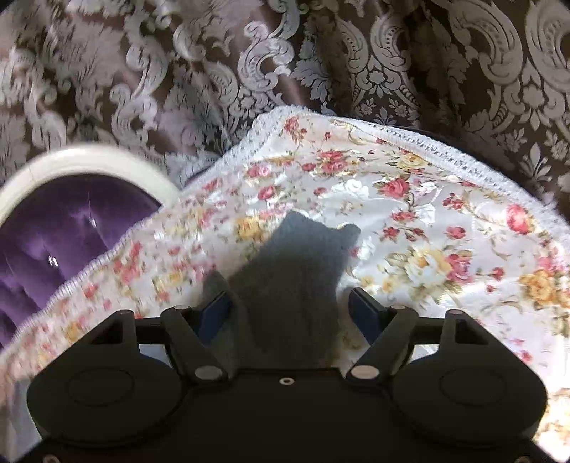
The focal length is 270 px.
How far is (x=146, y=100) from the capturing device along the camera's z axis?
0.315 meters

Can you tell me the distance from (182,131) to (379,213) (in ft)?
1.114

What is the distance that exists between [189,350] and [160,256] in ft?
0.656

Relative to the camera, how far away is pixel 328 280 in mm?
157

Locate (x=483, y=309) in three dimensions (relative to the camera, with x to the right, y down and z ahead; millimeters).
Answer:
(101, 38, 106)

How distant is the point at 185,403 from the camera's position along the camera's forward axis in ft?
0.150

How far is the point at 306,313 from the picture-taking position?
14.7 centimetres

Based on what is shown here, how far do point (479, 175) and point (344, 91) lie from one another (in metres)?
0.237

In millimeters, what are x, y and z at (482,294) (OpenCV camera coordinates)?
(103, 32, 112)

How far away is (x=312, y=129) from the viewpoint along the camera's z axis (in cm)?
28.2

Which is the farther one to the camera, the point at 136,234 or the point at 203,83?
the point at 203,83

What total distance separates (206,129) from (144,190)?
138mm

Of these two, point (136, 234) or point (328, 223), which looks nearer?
point (328, 223)

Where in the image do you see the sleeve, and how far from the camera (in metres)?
(302, 263), 0.171 metres

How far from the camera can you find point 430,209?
163mm

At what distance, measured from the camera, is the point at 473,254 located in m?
0.129

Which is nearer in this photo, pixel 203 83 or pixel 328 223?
pixel 328 223

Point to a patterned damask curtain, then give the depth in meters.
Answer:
(321, 53), 0.307 meters

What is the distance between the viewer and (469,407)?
0.121 feet
